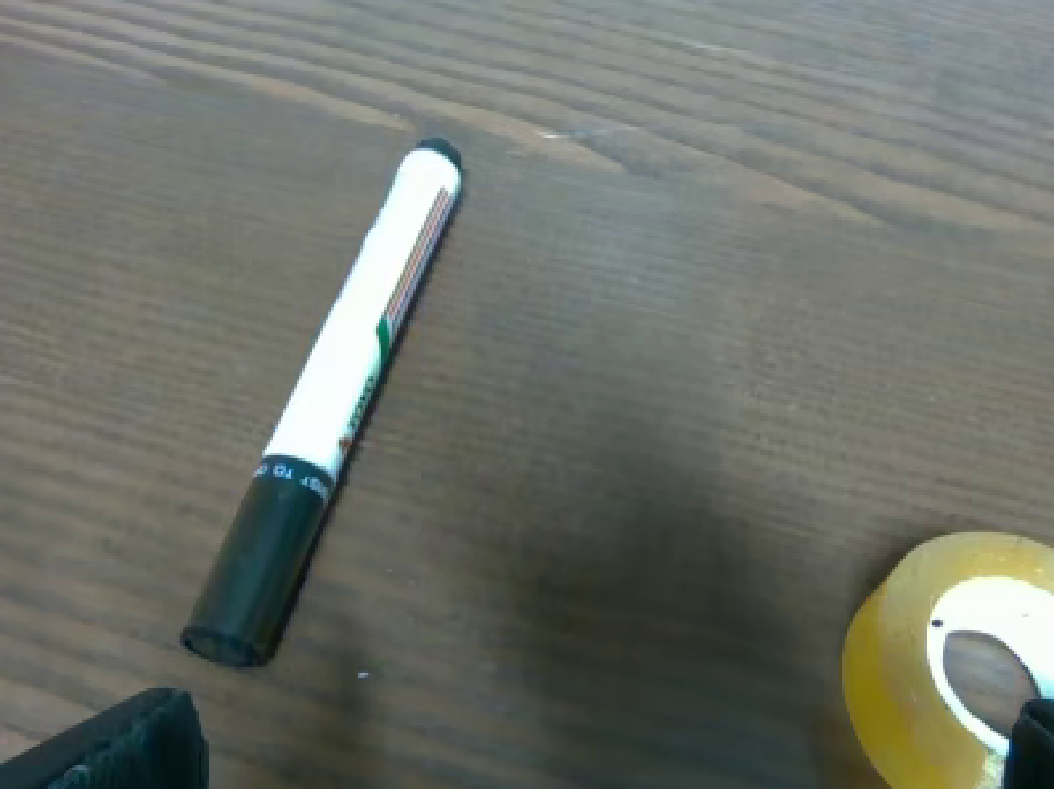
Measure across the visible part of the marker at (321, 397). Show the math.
True size ~ 1.5 cm
Endpoints: (297, 387), (362, 416)
Size in pixels = sqrt((362 - 297)**2 + (416 - 387)**2) = 71 px
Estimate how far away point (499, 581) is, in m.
0.17
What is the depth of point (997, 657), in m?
0.17
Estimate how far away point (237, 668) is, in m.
0.16
